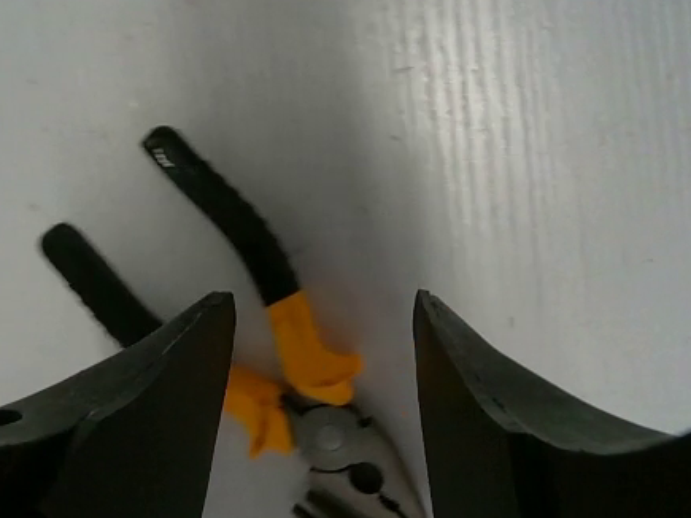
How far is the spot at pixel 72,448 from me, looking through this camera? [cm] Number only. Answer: 7
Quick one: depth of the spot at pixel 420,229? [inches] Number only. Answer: 7
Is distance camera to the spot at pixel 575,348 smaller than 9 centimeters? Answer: No
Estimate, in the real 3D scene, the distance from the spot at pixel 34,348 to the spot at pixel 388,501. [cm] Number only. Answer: 12
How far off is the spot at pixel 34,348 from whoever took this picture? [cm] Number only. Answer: 19
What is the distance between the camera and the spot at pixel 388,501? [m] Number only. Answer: 0.19
